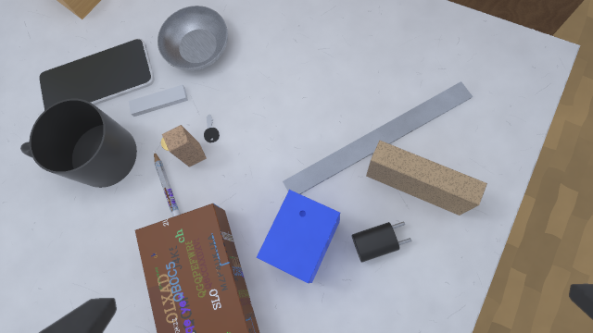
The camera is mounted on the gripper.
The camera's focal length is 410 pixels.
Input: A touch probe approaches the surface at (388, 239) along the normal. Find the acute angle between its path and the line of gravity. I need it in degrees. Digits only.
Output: 0
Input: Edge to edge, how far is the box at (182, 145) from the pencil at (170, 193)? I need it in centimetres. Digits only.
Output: 2.7
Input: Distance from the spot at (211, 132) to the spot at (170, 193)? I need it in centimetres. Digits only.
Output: 9.1
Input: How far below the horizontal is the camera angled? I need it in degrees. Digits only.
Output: 74
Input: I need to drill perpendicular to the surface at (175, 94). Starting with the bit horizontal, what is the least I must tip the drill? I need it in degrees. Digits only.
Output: 88
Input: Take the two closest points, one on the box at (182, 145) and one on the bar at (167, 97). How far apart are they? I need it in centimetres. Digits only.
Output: 6.2
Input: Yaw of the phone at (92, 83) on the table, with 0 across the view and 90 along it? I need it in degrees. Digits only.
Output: 19
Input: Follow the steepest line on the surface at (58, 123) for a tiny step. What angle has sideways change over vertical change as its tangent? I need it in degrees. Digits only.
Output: 1
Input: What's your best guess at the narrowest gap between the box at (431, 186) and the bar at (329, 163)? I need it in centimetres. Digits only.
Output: 0.6
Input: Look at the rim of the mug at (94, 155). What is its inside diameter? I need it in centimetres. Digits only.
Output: 8.3
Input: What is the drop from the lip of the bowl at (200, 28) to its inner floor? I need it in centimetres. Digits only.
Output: 2.2
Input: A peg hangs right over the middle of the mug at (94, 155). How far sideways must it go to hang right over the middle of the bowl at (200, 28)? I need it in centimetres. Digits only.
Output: 18.8
